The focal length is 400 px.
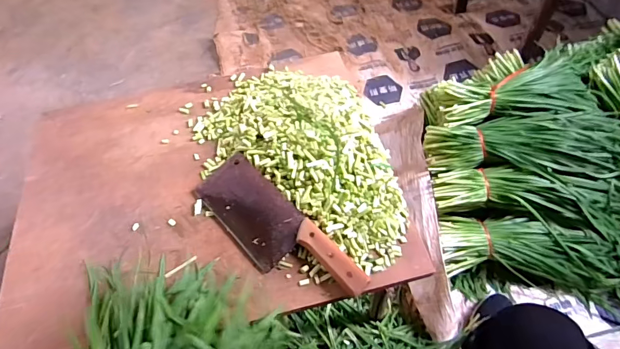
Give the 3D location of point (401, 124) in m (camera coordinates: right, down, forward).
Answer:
(0.258, -0.139, 1.109)

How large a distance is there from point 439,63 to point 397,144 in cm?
53.4

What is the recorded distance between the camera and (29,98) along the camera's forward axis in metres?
1.39

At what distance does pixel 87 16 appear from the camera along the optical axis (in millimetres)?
1662

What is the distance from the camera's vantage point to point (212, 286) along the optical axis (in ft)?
1.69

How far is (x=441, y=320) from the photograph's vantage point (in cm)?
81.4

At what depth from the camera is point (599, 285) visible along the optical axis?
3.048 ft

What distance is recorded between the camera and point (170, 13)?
5.432ft

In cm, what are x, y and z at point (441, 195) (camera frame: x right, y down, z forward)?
(29.9, 4.7, 90.1)

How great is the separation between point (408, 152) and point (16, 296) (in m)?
0.85

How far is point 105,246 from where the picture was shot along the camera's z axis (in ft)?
1.90

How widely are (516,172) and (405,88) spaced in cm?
55.6

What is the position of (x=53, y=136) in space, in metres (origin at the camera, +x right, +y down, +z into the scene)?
(-0.459, -0.068, 0.708)

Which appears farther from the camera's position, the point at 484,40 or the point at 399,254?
the point at 484,40

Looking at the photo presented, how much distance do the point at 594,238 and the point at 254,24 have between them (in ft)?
4.39

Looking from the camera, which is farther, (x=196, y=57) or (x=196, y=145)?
(x=196, y=57)

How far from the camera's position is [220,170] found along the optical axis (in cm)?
63.4

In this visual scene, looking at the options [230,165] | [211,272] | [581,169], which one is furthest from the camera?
[581,169]

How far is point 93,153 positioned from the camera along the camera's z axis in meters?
0.68

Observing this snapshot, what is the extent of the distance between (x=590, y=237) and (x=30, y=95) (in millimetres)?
1747

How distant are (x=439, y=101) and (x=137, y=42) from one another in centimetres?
118.8

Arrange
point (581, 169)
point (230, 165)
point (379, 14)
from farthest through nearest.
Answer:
point (379, 14)
point (581, 169)
point (230, 165)
